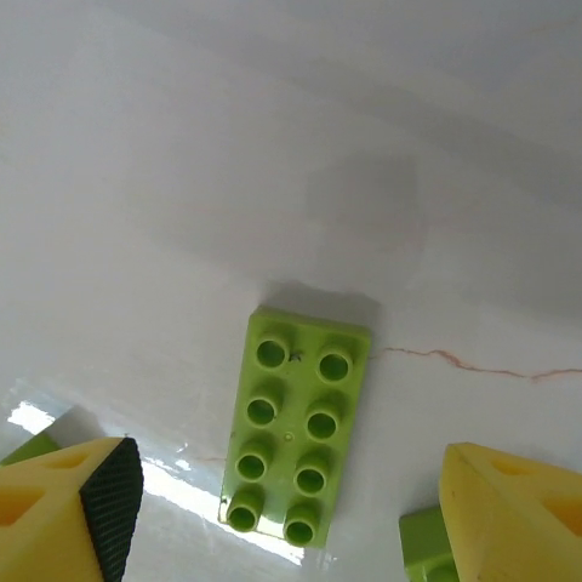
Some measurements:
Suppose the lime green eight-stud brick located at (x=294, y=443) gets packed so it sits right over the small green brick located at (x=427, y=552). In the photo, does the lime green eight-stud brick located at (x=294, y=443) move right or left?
right

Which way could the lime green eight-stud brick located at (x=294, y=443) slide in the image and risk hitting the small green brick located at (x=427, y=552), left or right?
right

